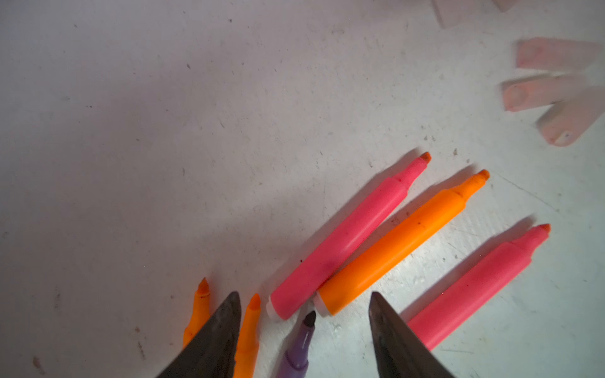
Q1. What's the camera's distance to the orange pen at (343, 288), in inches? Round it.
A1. About 4 in

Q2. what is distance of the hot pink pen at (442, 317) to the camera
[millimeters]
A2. About 116 mm

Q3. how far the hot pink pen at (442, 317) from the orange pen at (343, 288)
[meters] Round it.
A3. About 0.06 m

